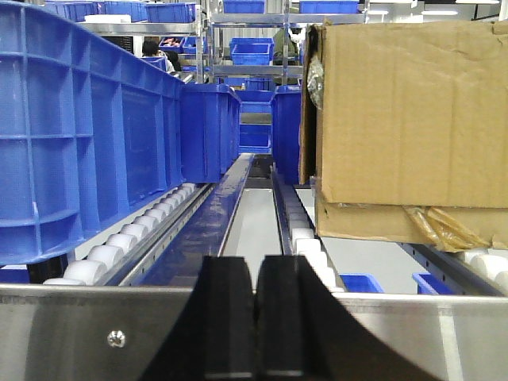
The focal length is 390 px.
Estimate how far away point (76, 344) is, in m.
0.212
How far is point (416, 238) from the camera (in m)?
0.358
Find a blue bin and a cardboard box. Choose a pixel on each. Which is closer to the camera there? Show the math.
Blue bin: pixel (72, 152), depth ≈ 28.6 cm
Cardboard box: pixel (405, 128), depth ≈ 33.8 cm
Comparison: 28.6 < 33.8
Answer: blue bin
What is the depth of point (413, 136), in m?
0.338
